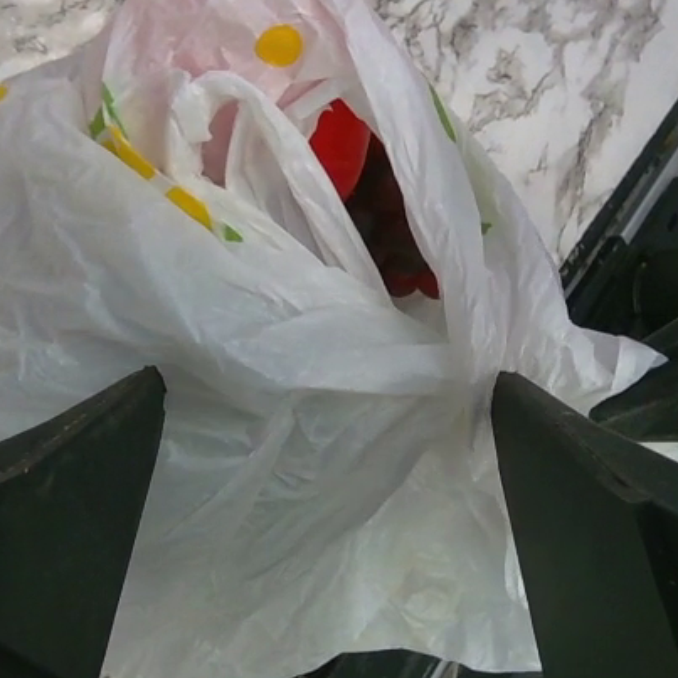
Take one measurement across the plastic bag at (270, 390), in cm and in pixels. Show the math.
Actual span ≈ 21.2 cm
Edge pixels: (19, 77), (495, 670)
Span in the image = √((495 − 19)² + (670 − 77)²) = 760 px
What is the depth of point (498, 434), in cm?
14.9
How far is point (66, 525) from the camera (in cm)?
10.2
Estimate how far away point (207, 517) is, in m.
0.148
